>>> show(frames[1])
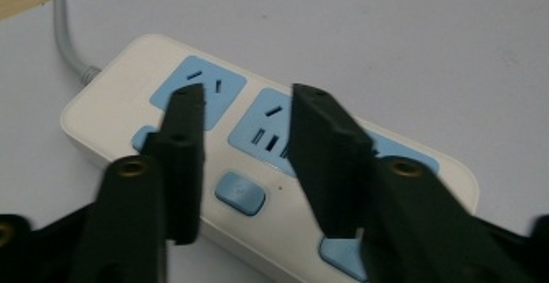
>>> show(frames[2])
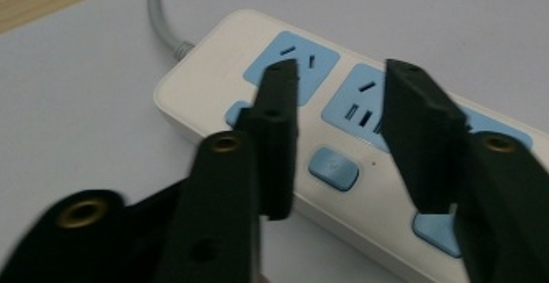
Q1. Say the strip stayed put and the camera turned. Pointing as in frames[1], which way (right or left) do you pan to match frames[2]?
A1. Left

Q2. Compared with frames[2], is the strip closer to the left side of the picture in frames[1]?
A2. Yes

